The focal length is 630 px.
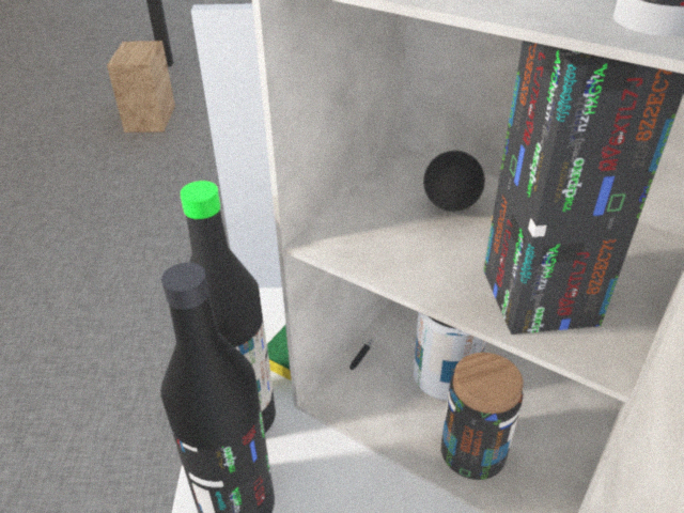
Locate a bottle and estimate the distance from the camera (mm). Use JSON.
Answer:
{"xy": [213, 404], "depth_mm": 477}

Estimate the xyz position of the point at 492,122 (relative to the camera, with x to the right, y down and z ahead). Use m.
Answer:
(0.146, -0.130, 0.613)

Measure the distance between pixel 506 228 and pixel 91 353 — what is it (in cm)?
166.1

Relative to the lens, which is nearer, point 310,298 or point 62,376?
point 310,298

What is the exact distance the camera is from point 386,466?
0.66 meters

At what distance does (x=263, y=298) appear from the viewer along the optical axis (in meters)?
0.85

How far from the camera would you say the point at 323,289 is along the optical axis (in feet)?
2.16

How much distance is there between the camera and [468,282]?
523mm

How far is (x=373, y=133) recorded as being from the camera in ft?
2.07

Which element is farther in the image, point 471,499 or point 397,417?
point 397,417

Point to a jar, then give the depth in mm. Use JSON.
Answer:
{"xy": [481, 415], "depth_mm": 569}

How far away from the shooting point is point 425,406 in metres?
0.71

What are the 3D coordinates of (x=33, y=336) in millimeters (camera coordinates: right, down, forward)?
(-934, 241, 1913)

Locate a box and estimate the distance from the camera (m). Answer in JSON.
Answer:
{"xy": [574, 183], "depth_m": 0.392}

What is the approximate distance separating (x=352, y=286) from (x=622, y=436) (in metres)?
0.34

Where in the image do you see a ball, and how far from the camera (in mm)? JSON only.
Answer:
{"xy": [453, 181], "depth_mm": 561}

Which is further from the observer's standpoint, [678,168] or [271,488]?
[271,488]

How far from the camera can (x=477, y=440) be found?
590mm

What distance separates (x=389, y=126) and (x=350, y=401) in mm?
307

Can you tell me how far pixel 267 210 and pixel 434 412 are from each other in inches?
16.67

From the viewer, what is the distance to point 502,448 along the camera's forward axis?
0.60 metres
